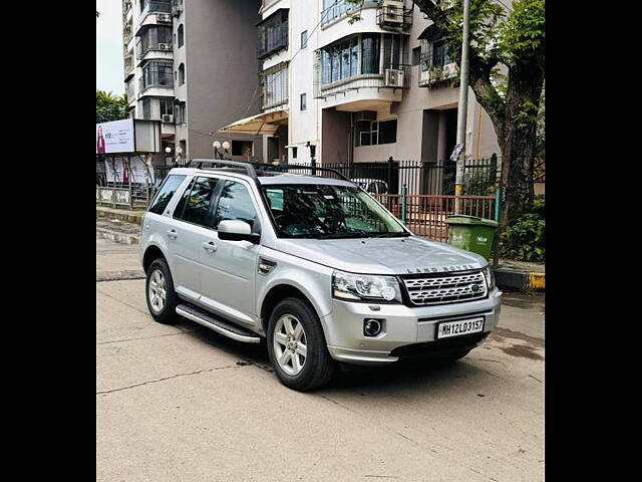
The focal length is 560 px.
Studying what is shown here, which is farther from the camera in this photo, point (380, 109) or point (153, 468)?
point (380, 109)

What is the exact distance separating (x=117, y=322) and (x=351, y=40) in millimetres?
22172

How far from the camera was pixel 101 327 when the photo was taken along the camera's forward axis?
20.7 ft

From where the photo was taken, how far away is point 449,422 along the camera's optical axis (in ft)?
13.1

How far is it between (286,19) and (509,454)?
32287 millimetres

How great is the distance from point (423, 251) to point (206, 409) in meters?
2.20

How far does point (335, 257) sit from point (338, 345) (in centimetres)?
68

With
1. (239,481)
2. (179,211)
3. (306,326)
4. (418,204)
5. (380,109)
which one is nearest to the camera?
(239,481)

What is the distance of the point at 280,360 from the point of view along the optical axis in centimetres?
464

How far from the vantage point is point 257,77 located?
1706 inches

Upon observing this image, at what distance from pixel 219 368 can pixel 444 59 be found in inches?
792

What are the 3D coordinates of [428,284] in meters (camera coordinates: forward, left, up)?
(4.25, -0.82, -0.33)

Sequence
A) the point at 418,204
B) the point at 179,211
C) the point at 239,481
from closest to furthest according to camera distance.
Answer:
the point at 239,481
the point at 179,211
the point at 418,204

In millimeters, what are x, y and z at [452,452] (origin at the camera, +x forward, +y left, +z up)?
(3516, -833, -1334)

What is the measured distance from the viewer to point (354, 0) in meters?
13.2

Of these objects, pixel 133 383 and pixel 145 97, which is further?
pixel 145 97

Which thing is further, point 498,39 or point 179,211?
point 498,39

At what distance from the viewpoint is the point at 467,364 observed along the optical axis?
17.5 feet

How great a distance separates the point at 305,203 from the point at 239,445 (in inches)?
101

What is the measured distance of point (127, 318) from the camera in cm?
674

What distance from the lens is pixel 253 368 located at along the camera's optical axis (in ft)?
16.6

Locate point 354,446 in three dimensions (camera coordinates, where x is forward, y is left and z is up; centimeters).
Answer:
(357, -22, -132)

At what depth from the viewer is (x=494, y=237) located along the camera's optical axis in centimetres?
896
